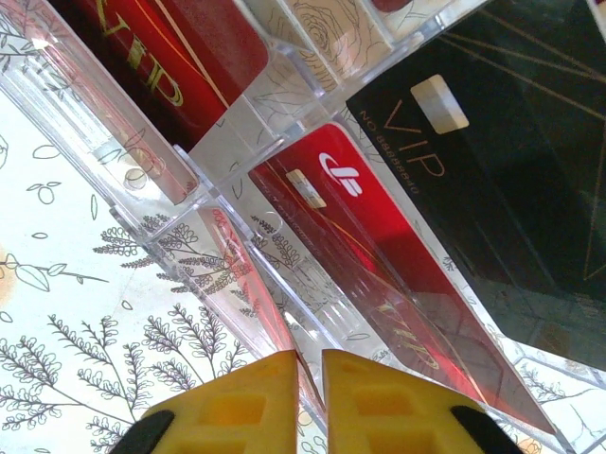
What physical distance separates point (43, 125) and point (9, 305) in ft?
0.200

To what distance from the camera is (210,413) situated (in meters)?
0.066

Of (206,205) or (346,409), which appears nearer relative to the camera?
(346,409)

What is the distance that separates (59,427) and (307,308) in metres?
0.099

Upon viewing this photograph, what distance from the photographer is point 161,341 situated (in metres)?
0.135

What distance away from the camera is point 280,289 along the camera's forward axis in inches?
5.53

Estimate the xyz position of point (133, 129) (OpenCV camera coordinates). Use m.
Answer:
(-0.052, -0.030, 0.112)

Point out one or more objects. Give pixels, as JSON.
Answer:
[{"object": "black VIP card", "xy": [511, 189]}, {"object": "clear rack", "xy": [124, 142]}]

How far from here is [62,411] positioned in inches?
5.13

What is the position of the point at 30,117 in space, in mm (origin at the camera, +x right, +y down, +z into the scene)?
(-87, -34, 115)

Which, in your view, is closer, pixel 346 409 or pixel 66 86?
pixel 346 409

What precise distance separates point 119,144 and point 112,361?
0.077m

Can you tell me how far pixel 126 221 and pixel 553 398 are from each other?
0.694ft

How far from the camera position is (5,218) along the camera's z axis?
0.387 ft

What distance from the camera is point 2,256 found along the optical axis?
11.9cm

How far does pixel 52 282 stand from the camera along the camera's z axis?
124 mm

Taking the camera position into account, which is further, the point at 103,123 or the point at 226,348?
the point at 226,348

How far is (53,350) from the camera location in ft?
0.416
